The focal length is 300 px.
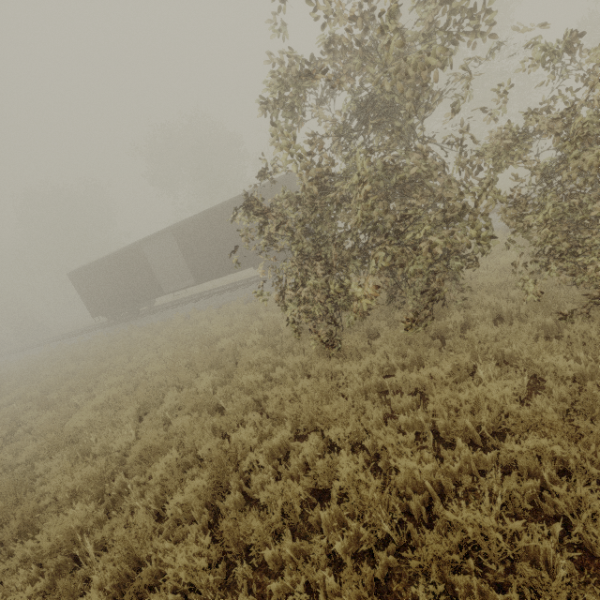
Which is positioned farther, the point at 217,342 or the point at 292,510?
the point at 217,342

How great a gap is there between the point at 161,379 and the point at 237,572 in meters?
6.91

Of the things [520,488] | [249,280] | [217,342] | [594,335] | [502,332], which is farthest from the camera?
[249,280]

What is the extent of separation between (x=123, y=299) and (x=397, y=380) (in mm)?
21131

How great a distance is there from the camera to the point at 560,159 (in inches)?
178

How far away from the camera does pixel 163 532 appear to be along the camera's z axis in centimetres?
429

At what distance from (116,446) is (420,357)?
265 inches

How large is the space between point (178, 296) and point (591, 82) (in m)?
26.5

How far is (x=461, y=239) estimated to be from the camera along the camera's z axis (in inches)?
205

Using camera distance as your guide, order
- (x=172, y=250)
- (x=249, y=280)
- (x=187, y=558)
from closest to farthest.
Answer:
(x=187, y=558) < (x=249, y=280) < (x=172, y=250)

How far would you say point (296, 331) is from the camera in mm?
6633

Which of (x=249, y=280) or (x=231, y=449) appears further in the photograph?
(x=249, y=280)

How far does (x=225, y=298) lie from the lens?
1806 cm

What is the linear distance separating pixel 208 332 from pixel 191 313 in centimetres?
486

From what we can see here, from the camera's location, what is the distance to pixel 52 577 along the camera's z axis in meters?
4.32

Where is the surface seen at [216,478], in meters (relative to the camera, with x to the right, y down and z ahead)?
(-1.31, 2.78, 4.68)

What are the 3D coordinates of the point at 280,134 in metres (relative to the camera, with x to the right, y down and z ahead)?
(-0.36, -3.06, 5.55)

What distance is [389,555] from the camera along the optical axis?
3.20 meters

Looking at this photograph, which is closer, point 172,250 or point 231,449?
point 231,449

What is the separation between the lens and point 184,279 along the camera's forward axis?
75.3 ft

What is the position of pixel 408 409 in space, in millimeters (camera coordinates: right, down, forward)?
(1805, 1820, 5000)
